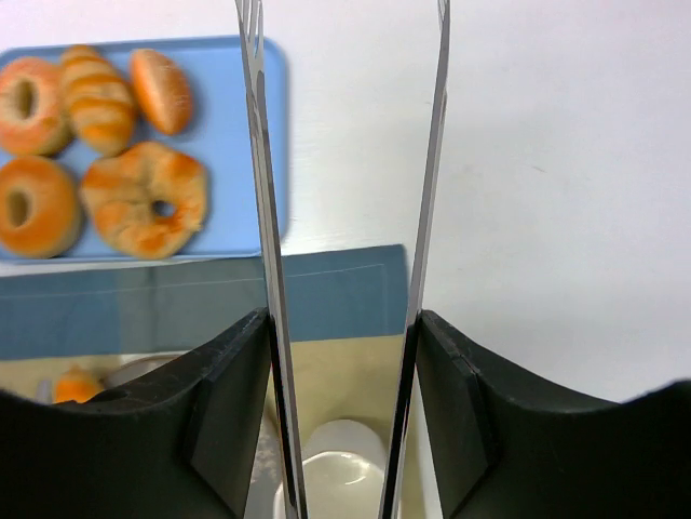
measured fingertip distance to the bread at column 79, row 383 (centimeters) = 32
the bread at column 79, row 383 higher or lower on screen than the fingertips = lower
